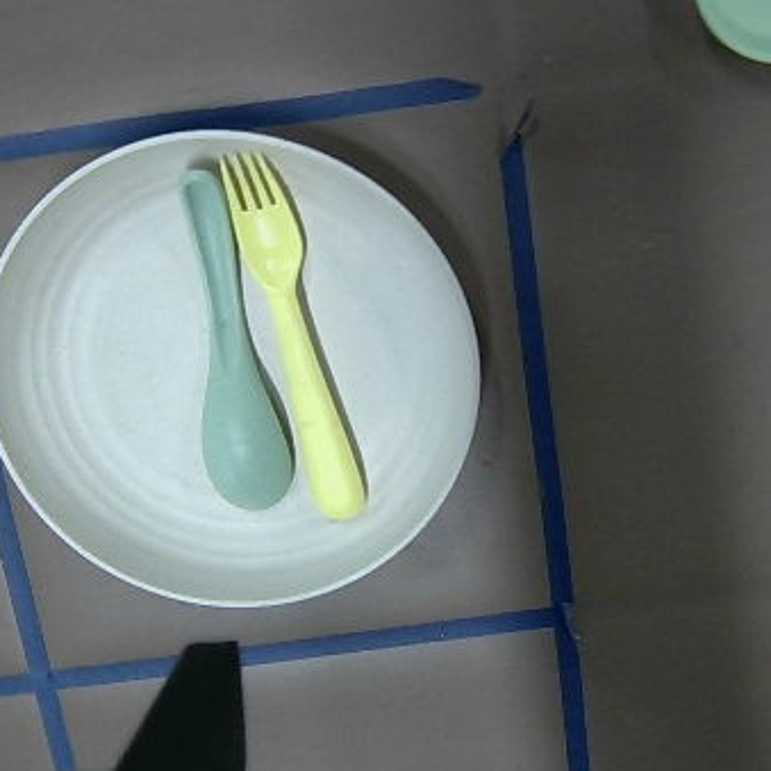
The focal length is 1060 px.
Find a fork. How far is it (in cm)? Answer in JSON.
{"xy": [269, 235], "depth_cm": 43.6}
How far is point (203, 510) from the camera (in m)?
0.48
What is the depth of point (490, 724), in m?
0.51
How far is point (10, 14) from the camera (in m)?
0.42
